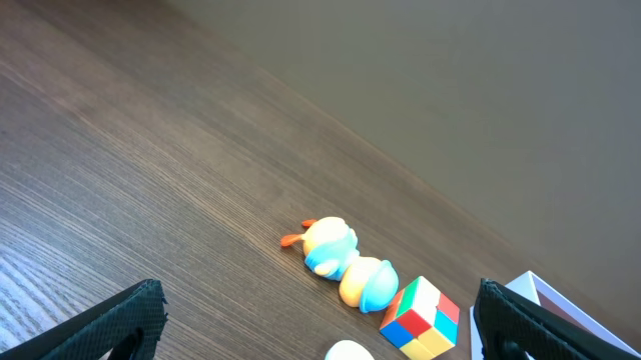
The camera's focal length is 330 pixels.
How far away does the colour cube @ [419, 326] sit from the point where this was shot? Estimated at 28.9 centimeters.
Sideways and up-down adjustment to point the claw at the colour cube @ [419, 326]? 8.8 centimeters to the right and 17.2 centimeters down, roughly.
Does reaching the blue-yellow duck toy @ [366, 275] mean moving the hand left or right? Looks like right.
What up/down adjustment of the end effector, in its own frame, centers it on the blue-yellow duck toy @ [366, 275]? The up/down offset of the blue-yellow duck toy @ [366, 275] from the tool axis, in the gripper's frame, is 14.0 centimeters down.
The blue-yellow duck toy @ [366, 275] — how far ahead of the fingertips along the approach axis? Looks like 16.2 centimeters.
